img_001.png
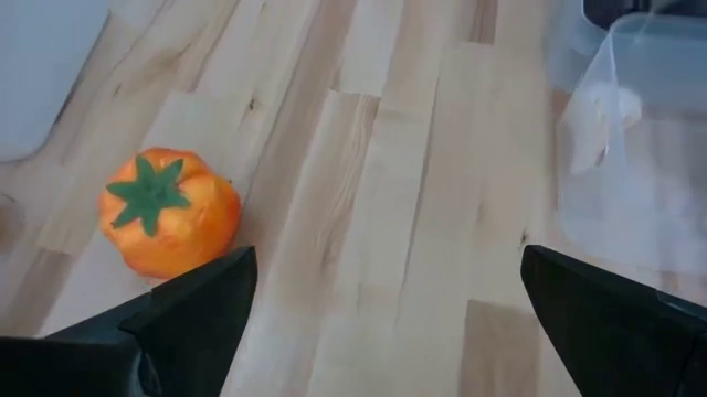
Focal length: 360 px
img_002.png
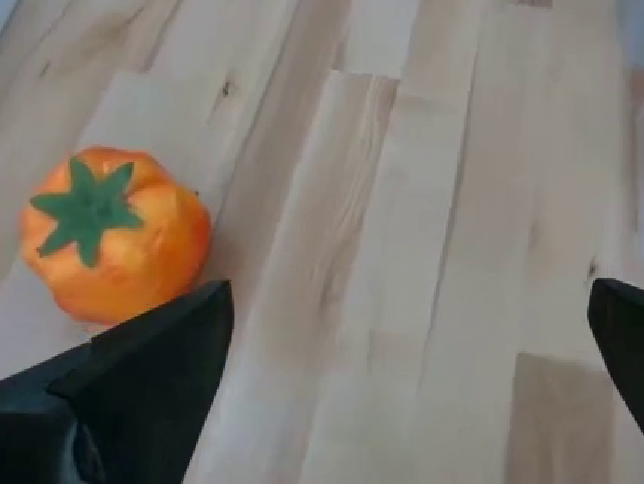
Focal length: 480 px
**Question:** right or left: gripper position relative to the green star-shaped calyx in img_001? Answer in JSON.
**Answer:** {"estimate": "right"}

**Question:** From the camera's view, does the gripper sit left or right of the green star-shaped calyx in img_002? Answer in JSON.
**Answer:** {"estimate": "right"}

